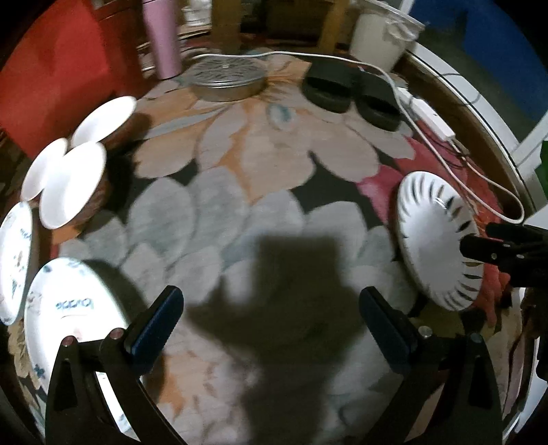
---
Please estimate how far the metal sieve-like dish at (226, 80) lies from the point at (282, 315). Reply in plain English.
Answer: Looks like 0.32 meters.
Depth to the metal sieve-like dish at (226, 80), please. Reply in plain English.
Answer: About 0.25 meters.
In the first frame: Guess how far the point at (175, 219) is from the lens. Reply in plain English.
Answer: Its depth is about 0.20 meters.
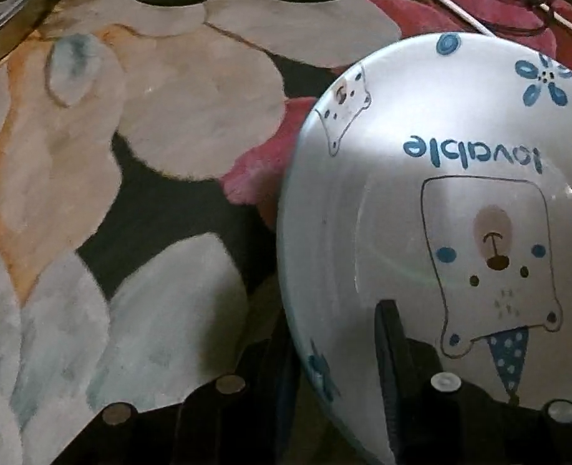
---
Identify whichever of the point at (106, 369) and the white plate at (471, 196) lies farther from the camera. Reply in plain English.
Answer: I'd go with the point at (106, 369).
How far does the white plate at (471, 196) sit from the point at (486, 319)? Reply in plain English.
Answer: Roughly 0.05 meters.
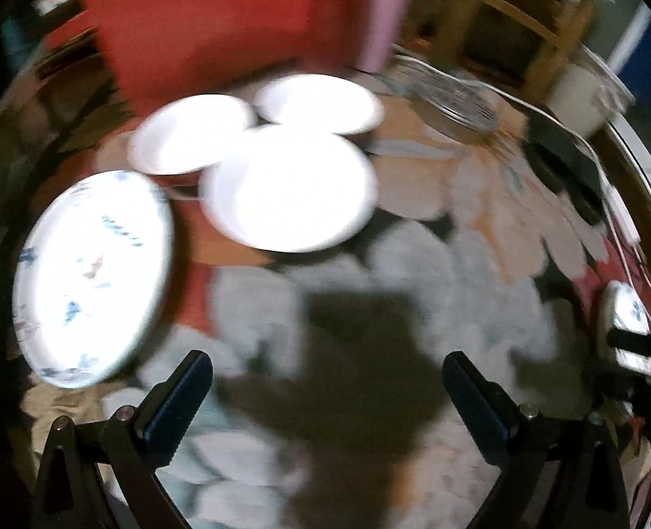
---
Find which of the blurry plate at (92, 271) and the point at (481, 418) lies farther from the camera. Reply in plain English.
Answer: The blurry plate at (92, 271) is further.
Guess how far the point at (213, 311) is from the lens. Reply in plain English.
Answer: About 0.19 meters.
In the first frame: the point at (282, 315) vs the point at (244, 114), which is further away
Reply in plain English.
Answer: The point at (244, 114) is more distant.
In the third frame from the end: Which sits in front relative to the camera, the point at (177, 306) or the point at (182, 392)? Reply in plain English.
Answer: The point at (177, 306), it seems.
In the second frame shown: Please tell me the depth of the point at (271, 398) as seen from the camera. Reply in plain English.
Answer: That's 0.08 meters.
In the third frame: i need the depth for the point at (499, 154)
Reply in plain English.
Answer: 0.32 meters, roughly.
